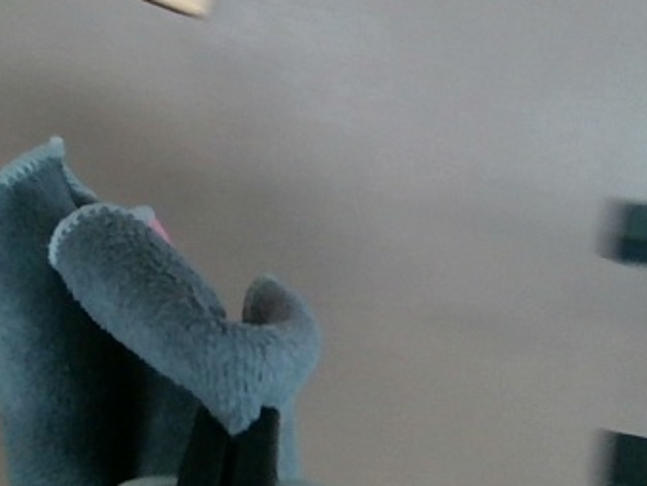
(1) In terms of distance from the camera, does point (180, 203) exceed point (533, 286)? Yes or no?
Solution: No
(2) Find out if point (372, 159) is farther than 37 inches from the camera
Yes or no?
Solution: No
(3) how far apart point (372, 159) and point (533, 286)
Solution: 9.0 inches
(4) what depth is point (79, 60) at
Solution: 17.6 inches
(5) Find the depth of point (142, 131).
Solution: 18.8 inches
